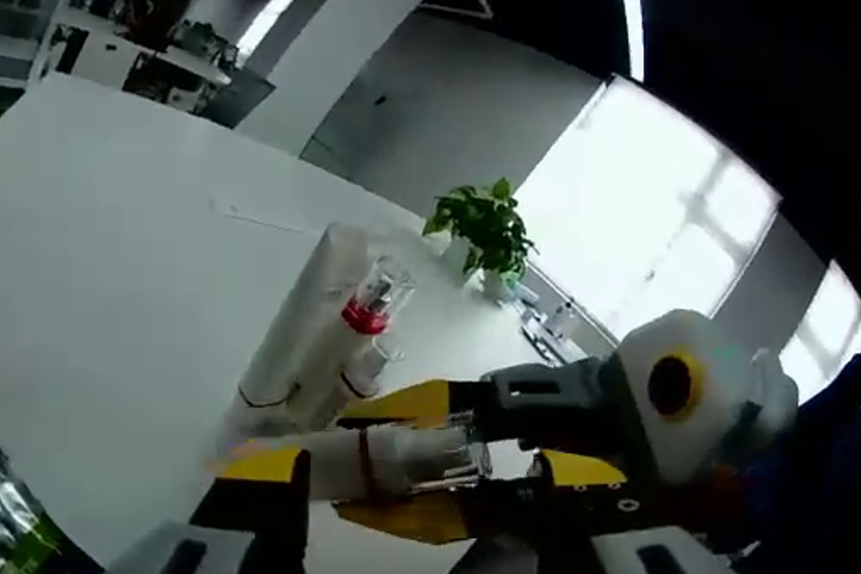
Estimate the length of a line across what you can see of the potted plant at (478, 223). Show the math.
Real size ≈ 39.0 cm
Edges: (448, 193), (524, 268)
Size in pixels = sqrt((524 - 448)^2 + (268 - 193)^2) = 107 px
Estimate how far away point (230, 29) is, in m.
3.394
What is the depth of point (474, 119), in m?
2.873
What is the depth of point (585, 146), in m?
2.421
